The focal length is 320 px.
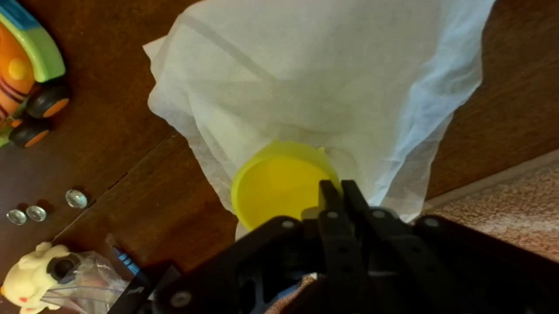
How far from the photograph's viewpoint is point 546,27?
154 mm

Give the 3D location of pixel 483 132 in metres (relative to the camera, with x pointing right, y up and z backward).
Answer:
(0.118, 0.016, -0.187)

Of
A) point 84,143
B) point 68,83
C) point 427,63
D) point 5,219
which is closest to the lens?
point 427,63

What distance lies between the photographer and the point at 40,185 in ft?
1.027

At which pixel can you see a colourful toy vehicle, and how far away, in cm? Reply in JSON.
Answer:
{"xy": [19, 74], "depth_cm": 19.7}

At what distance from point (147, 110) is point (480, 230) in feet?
0.814

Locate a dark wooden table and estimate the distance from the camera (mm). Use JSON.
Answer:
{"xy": [109, 104], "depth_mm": 240}

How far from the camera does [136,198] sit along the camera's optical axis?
0.950 ft

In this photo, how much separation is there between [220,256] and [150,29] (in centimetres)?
16.2

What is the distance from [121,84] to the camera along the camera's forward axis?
0.228 metres

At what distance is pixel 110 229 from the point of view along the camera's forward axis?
0.325 m

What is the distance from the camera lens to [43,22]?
0.216 metres

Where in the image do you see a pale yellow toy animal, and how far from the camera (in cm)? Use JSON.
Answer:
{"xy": [30, 279], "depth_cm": 32.3}

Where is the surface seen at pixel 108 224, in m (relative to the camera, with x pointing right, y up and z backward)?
(-0.175, -0.066, -0.322)

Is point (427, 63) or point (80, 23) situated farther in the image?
point (80, 23)

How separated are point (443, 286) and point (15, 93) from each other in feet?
0.821

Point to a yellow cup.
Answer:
(277,188)

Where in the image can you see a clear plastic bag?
[94, 283]

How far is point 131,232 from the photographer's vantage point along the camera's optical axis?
0.320 metres

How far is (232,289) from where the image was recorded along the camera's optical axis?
9.0cm

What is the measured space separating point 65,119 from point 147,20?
0.399 feet

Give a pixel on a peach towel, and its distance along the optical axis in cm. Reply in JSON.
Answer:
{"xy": [502, 213], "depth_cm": 20.7}

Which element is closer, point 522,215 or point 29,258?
point 522,215
